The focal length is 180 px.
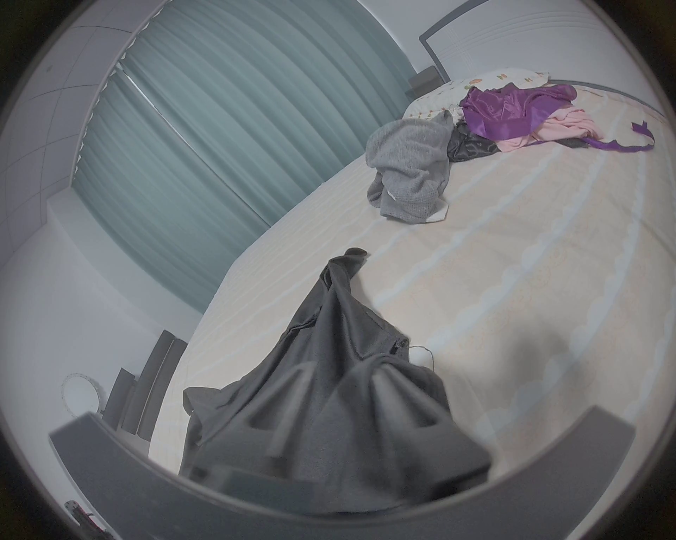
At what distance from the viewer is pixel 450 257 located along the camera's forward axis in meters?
0.176

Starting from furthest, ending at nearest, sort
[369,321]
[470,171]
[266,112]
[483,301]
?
1. [266,112]
2. [470,171]
3. [369,321]
4. [483,301]

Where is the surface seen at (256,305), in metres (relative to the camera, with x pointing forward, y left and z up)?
(0.421, 0.199, -0.087)

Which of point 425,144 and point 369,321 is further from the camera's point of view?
point 425,144

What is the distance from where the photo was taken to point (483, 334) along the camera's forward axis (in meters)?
0.112

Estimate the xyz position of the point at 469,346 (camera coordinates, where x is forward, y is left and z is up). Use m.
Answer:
(0.114, -0.100, -0.058)

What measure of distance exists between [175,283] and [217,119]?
1.832 metres

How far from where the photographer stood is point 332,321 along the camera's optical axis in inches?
7.26

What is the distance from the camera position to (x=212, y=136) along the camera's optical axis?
0.998 m

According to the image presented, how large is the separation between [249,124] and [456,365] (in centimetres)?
159.7

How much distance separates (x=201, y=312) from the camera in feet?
6.704

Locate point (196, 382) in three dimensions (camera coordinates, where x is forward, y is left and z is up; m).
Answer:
(0.367, 0.379, -0.303)

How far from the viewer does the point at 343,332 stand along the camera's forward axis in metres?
0.184

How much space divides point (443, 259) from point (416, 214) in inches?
3.16

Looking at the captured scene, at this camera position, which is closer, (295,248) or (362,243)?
(362,243)

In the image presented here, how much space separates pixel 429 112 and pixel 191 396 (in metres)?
1.237

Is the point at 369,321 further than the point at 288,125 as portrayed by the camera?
No

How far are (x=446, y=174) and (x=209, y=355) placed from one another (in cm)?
70.7

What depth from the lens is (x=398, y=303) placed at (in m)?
0.183

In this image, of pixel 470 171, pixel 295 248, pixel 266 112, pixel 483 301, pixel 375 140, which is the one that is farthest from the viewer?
pixel 266 112

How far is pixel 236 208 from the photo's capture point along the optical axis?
136.2 cm

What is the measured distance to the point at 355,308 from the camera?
0.586 feet

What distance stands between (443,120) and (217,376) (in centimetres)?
74.0
